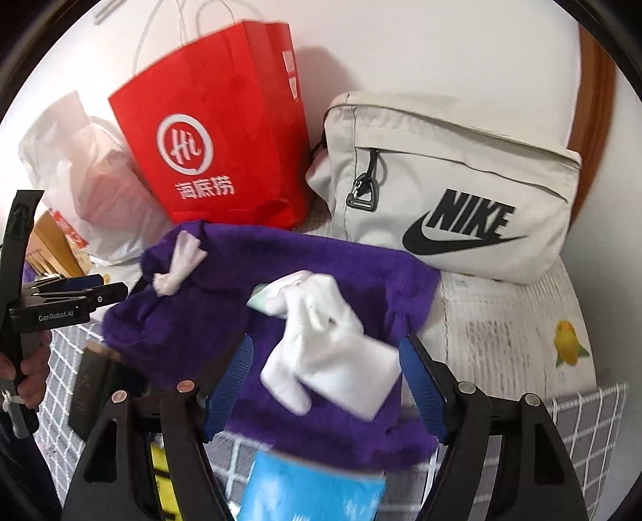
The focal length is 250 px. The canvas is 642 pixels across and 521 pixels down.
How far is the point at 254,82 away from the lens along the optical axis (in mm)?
171

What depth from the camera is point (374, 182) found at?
9.17 inches

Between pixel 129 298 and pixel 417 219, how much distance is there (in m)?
0.362

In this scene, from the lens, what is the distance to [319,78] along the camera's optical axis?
10.37 inches

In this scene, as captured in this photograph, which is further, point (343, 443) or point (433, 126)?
point (433, 126)

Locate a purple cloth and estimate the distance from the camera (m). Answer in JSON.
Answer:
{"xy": [241, 289], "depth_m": 0.271}

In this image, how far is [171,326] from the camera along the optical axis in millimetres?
252

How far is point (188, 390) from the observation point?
0.224 feet

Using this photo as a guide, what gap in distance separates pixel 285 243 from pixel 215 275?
99 mm

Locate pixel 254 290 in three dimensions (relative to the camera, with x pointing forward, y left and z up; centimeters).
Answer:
(26.4, 7.9, -1.9)

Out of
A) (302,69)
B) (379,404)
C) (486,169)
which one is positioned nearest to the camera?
(379,404)

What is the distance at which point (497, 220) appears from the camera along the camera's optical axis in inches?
7.91

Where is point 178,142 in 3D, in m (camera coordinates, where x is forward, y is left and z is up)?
(0.224, 0.175, 0.154)

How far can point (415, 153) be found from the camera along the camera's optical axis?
0.667 feet

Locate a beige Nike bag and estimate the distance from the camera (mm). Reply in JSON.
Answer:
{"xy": [450, 192], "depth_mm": 205}

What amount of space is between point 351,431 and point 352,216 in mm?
205

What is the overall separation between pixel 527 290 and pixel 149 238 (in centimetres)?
56.9

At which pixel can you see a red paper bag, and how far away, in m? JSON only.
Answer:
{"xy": [225, 144], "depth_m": 0.225}

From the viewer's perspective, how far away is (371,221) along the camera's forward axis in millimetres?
248

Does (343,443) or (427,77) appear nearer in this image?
(343,443)

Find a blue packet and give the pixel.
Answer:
[309, 485]
